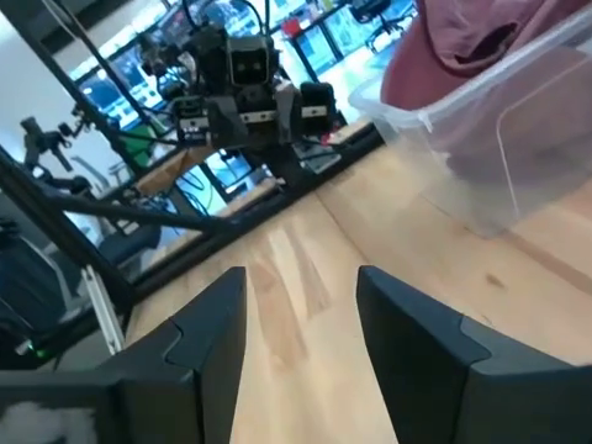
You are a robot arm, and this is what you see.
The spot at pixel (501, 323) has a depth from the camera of 311 mm.
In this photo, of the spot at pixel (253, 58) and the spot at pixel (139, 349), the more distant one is the spot at pixel (253, 58).
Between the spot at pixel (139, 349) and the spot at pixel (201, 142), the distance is 426 mm.
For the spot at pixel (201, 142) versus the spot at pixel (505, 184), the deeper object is the spot at pixel (201, 142).
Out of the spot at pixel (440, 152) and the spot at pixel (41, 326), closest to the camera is the spot at pixel (440, 152).
